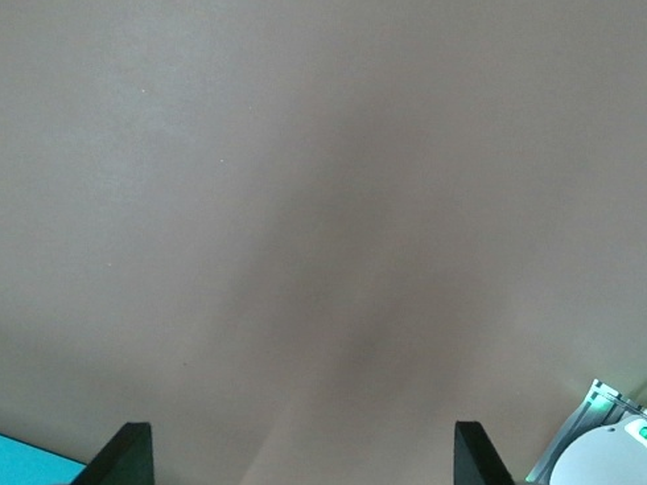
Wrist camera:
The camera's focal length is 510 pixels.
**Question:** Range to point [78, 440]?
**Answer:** About 52.6 centimetres from the camera.

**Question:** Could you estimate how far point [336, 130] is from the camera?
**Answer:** It's roughly 50.4 centimetres from the lens.

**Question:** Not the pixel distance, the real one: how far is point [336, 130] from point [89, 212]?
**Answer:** roughly 24.5 centimetres

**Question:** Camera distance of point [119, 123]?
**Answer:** That's 46.6 centimetres.

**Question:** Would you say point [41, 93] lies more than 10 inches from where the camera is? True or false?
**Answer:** True.

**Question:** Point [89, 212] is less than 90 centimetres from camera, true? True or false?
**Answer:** True.

